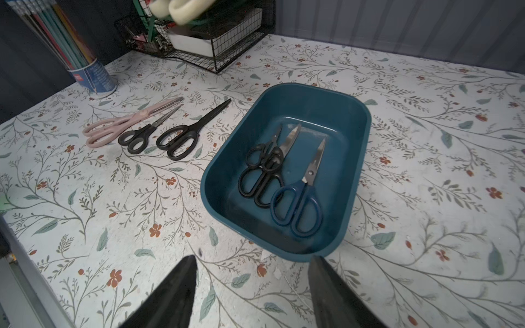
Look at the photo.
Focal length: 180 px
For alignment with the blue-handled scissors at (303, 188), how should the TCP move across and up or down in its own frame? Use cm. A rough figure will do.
7 centimetres to the right; 6 centimetres down
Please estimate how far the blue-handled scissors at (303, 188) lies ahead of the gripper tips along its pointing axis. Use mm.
154 millimetres
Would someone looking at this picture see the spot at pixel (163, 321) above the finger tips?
no
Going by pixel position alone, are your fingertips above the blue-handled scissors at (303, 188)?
no
